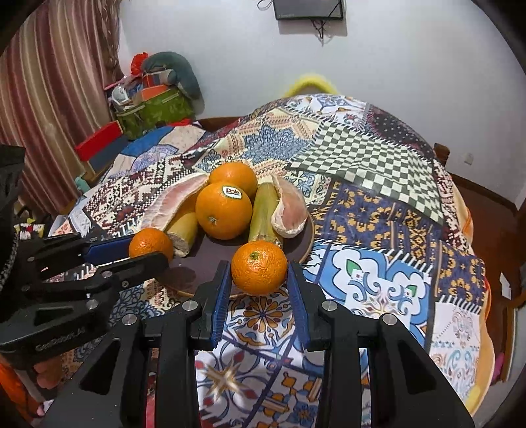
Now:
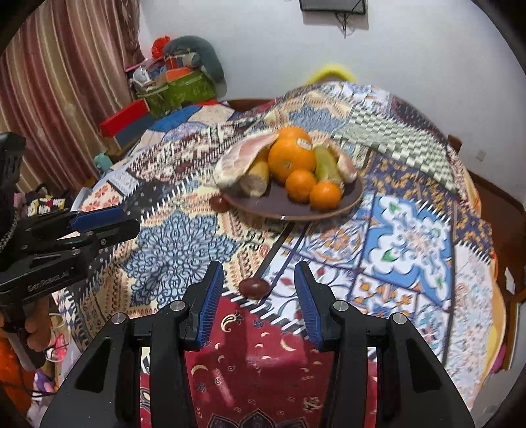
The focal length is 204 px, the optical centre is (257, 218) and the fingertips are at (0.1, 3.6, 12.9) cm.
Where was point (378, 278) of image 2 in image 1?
[309, 371]
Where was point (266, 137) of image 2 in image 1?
[196, 181]
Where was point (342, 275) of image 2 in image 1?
[262, 365]
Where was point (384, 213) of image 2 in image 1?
[338, 276]
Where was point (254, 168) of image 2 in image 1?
[175, 225]
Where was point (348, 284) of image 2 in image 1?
[267, 378]
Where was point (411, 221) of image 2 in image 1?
[374, 283]
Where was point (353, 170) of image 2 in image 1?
[300, 217]
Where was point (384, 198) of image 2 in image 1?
[341, 252]
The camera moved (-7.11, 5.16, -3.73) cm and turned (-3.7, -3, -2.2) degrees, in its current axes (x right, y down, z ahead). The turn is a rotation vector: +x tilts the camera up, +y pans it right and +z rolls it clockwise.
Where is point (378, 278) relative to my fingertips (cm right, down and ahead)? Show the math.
In image 1: (309, 371)
Lens distortion: too large to triangulate
Depth by eye: about 15.8 cm
Right of the camera: about 11.2 cm
Down from the camera: about 5.5 cm
From the fingertips = (right, down, depth) - fingertips = (11.2, 5.5, 15.8) - (0.1, 3.6, 12.9) = (11.1, 1.9, 2.9) cm
Is that point where the fingertips would close? no
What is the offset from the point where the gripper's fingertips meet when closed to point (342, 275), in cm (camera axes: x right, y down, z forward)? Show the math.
In image 1: (262, 365)
Lens distortion: too large to triangulate
Depth by eye: about 17.0 cm
Right of the camera: about 7.8 cm
Down from the camera: about 5.2 cm
From the fingertips = (right, down, depth) - fingertips = (7.8, 5.2, 17.0) - (0.1, 3.6, 12.9) = (7.7, 1.6, 4.1) cm
Is that point where the fingertips would close? no
